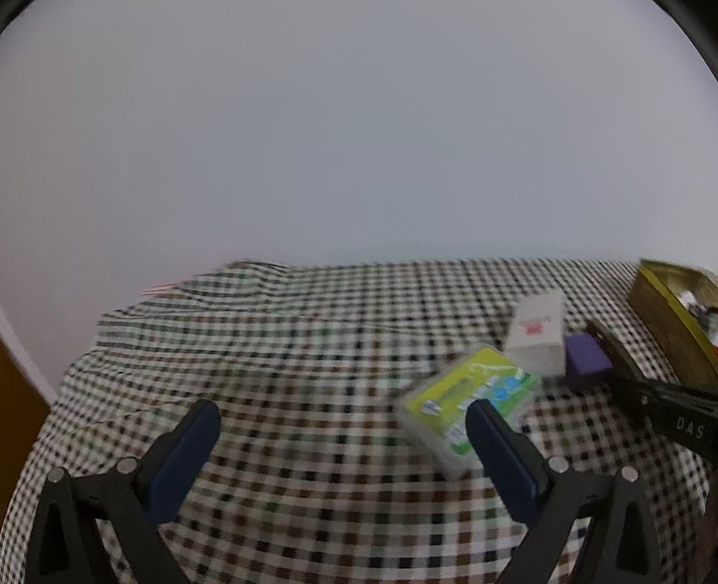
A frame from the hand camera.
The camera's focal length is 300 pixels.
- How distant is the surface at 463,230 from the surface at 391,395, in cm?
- 22.2 centimeters
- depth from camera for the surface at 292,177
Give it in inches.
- 11.5 inches
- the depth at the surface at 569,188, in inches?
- 11.1 inches
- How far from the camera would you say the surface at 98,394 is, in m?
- 0.174 meters
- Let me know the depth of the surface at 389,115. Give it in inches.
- 10.2 inches
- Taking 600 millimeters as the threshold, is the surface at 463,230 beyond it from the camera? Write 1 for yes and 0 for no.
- 0
